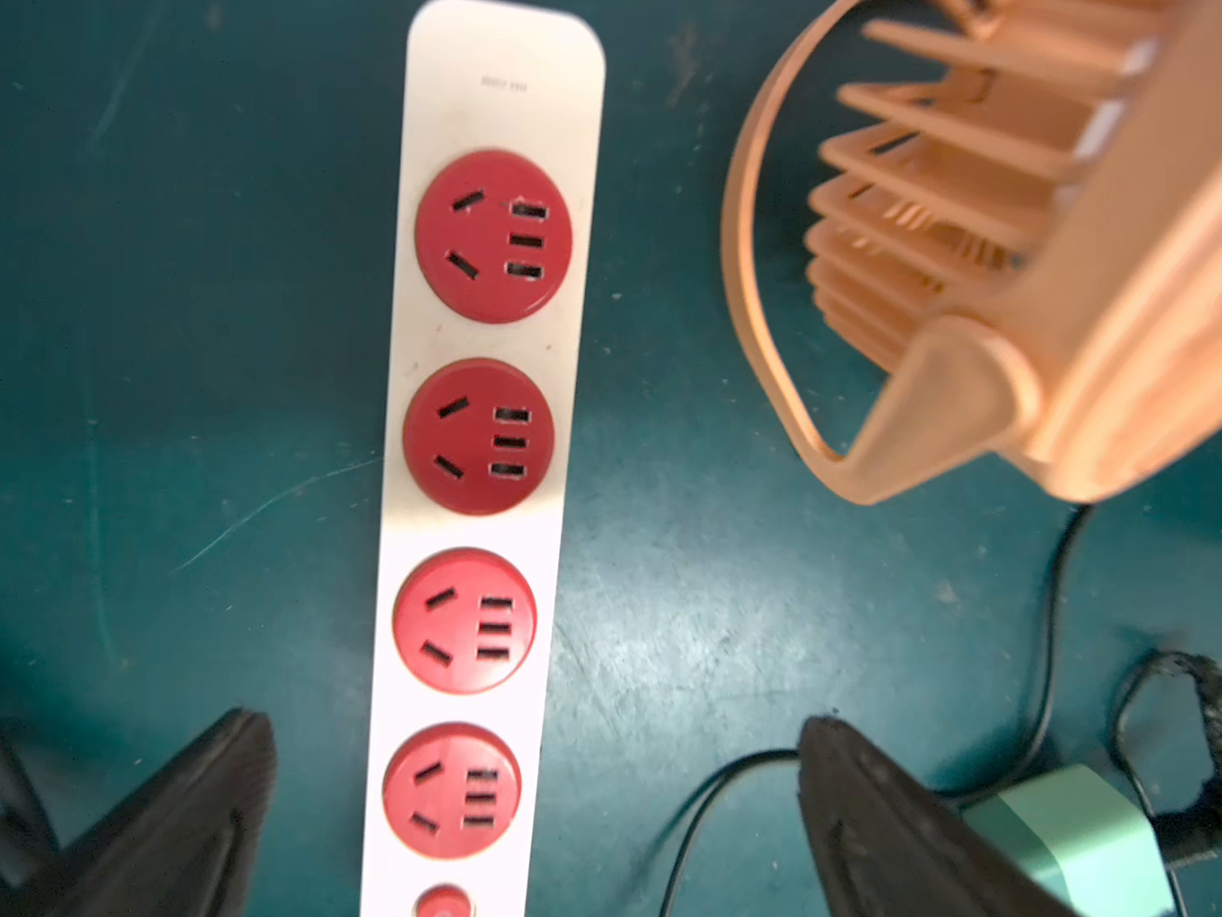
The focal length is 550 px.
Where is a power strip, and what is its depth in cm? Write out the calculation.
Pixel: (504, 93)
Edges: (385, 466), (565, 477)
Span in the image = √((565 − 385)² + (477 − 466)²) = 180 px
Actual span ≈ 4.4 cm
Distance = focal length × actual span ÷ span in the image = 550 × 4.4 ÷ 180 = 13.4 cm
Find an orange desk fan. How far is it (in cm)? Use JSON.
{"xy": [1068, 240], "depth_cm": 7.4}
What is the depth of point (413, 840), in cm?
14.2
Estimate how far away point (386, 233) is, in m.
0.151
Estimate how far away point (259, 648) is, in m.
0.163
